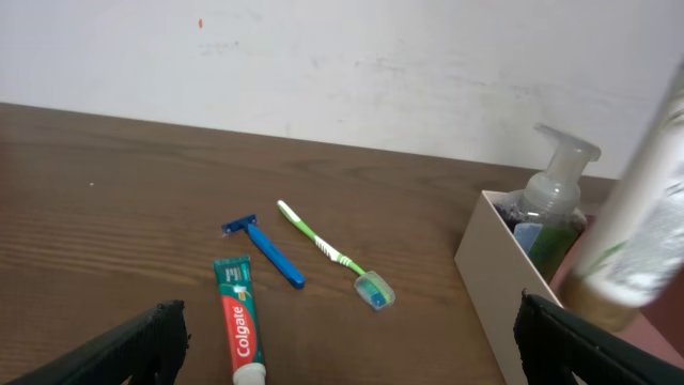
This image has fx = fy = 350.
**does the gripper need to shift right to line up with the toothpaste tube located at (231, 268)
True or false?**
false

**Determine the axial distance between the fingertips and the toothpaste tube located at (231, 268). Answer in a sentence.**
Depth-wise, along the approach, the toothpaste tube located at (231, 268) lies in front of the fingers by 184 millimeters.

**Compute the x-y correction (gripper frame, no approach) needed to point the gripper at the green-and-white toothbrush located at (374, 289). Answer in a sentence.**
To center the green-and-white toothbrush located at (374, 289) on the tool axis, the gripper moves 27 millimeters to the right and 147 millimeters down.

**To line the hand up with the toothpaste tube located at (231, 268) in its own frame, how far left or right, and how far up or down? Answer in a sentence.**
Aligning the claw with the toothpaste tube located at (231, 268) in the tool frame takes 104 millimeters to the left and 130 millimeters down.

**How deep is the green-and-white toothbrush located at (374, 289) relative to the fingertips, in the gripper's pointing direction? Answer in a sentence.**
Ignoring sideways offset, the green-and-white toothbrush located at (374, 289) is ahead of the fingertips along the gripper's axis by 176 millimeters.

